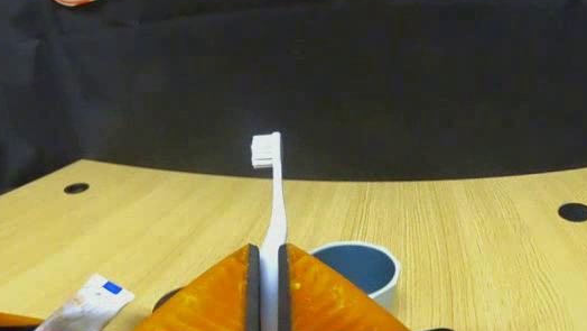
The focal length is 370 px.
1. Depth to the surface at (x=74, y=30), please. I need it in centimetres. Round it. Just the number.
53
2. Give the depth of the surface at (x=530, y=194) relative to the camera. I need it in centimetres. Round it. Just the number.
43
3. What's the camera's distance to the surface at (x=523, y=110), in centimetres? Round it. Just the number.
41
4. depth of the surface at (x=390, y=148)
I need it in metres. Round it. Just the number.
0.51
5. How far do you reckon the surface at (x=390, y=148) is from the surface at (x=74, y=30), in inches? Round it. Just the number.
23
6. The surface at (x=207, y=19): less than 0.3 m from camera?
no
